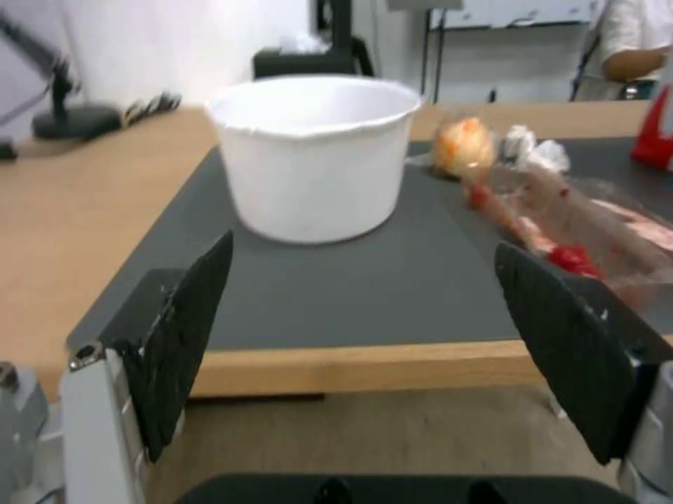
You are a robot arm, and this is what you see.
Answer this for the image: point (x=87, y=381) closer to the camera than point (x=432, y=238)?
Yes.

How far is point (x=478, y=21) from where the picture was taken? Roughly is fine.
2511mm.

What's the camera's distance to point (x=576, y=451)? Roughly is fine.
1084mm.

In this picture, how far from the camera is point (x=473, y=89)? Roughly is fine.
2855mm.

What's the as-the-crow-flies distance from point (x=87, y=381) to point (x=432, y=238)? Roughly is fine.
330mm.

